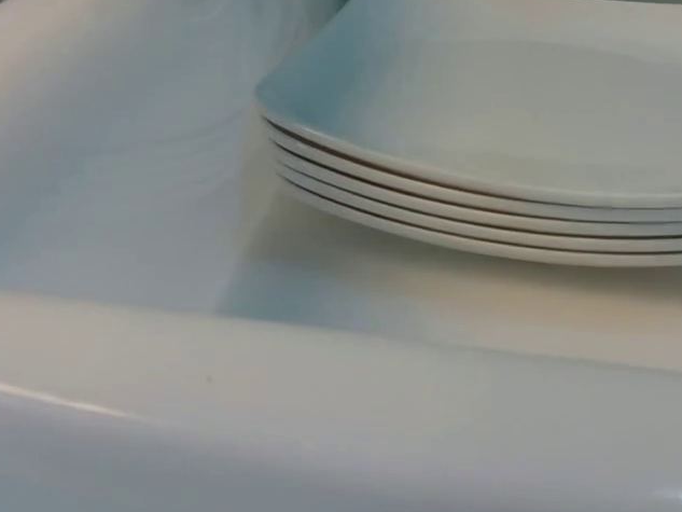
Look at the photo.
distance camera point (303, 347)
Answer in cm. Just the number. 16.7
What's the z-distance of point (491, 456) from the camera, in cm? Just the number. 14.5
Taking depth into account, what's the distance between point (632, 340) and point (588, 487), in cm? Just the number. 25.2
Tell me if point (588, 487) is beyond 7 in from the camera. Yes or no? No
